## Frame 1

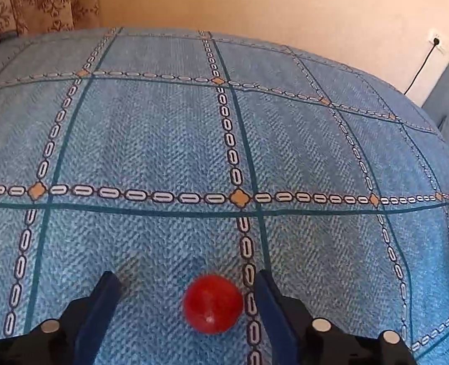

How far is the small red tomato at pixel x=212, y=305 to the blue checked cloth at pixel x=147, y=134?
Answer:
~0.123 metres
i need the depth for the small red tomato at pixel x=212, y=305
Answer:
~0.100 metres
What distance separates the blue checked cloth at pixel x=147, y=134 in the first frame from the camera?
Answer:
~0.172 metres
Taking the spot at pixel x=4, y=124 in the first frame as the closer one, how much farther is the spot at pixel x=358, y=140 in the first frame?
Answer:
~0.095 metres
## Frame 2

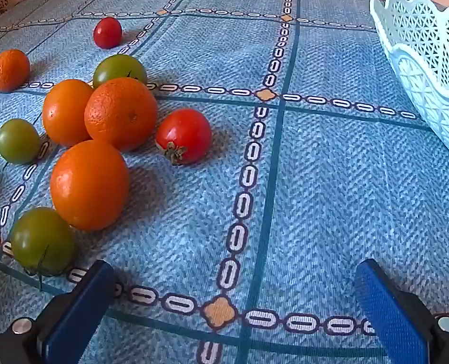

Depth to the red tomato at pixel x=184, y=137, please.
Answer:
~0.133 metres
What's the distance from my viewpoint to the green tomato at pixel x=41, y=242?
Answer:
~0.101 metres
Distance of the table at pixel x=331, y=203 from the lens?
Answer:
~0.130 metres
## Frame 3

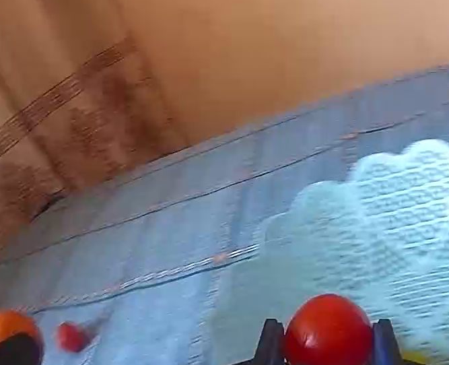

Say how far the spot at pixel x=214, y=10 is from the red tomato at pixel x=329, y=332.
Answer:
~1.158 metres
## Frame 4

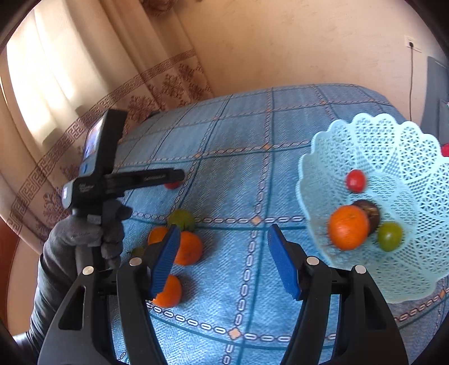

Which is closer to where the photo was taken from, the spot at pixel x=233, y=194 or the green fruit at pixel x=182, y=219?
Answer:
The green fruit at pixel x=182, y=219
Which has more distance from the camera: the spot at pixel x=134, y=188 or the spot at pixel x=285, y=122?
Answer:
The spot at pixel x=285, y=122
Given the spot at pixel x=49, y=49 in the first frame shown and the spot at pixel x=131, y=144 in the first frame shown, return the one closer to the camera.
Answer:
The spot at pixel x=131, y=144 in the first frame shown
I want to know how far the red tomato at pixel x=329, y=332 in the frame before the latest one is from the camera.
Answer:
~0.114 metres
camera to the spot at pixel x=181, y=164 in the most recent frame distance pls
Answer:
~0.317 metres
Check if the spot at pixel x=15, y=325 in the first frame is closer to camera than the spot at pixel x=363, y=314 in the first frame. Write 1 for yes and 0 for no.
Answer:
1
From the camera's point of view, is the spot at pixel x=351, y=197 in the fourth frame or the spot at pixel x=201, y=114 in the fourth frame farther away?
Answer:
The spot at pixel x=201, y=114 in the fourth frame
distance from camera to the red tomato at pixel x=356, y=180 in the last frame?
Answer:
~0.151 metres
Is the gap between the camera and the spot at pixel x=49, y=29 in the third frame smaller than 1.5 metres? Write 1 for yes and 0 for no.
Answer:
1
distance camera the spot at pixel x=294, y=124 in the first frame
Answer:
~0.223 metres
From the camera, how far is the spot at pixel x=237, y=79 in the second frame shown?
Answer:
~0.187 metres
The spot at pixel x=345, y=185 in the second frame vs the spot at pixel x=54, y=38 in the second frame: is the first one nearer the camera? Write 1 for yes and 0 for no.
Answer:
1
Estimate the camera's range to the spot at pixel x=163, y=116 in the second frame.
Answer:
~0.169 metres
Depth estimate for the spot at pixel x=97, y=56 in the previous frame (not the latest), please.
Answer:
~1.184 metres
